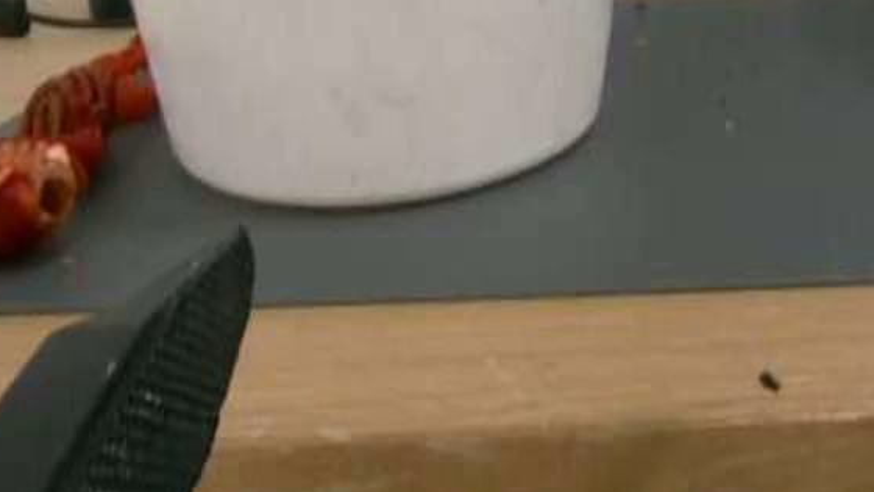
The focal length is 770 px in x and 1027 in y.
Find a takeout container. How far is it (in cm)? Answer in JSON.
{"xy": [373, 22], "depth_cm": 23.8}
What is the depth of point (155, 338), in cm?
8.8
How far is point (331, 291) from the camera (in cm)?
22.1
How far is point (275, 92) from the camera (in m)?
0.248
